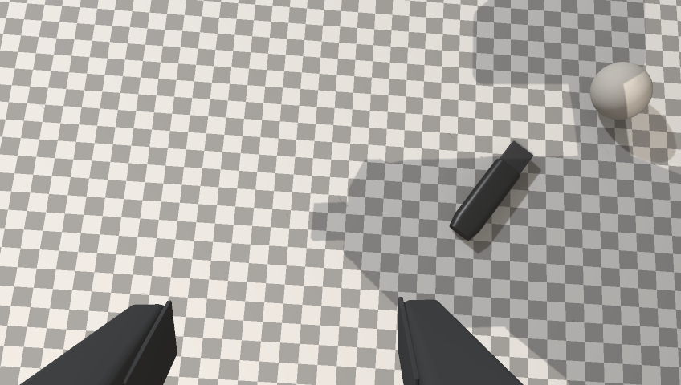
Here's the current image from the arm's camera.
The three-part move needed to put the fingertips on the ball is 0.14 m right, 0.01 m up and 0.20 m forward.
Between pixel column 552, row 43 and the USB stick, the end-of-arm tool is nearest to the USB stick.
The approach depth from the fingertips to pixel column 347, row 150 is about 0.20 m.
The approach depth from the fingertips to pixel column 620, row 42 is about 0.24 m.
